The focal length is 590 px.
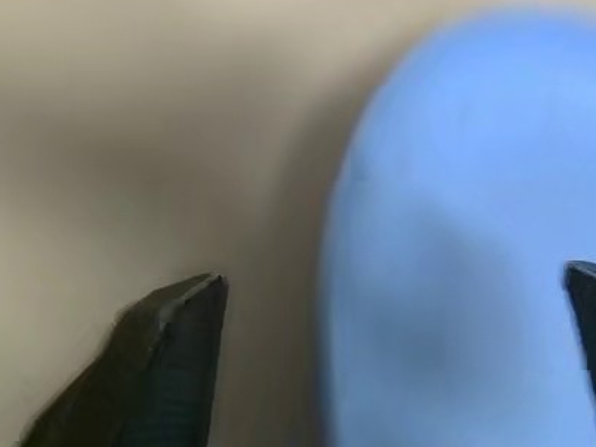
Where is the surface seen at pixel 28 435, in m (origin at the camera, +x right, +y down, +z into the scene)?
(-0.029, 0.023, 0.063)

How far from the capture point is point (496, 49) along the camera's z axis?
0.154 meters

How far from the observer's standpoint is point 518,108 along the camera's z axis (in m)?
0.155

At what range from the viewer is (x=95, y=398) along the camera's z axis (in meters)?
0.066

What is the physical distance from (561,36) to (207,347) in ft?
0.461

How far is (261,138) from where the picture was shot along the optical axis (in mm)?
131

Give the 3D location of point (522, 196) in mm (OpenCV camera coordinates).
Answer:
(59, -7, 149)

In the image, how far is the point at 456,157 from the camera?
0.457ft

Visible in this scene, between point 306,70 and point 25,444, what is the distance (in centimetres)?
10.6

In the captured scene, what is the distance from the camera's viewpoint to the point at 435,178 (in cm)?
13.4

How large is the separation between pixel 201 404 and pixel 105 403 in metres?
0.024

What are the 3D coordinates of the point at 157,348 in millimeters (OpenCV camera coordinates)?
(-17, 15, 72)

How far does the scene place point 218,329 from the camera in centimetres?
9.5

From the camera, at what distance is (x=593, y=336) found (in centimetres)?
8.9

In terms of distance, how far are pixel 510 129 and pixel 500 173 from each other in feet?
0.048

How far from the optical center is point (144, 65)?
0.414 ft
